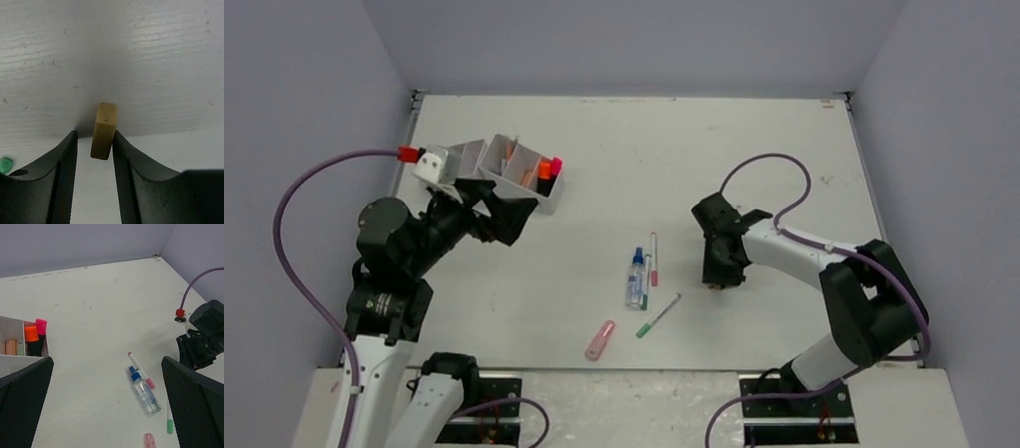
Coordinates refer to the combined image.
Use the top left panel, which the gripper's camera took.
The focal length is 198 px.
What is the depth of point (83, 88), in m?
0.128
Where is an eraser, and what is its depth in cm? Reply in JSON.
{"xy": [105, 126], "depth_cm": 11.9}
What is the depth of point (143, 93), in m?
0.130
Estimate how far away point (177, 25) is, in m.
0.106
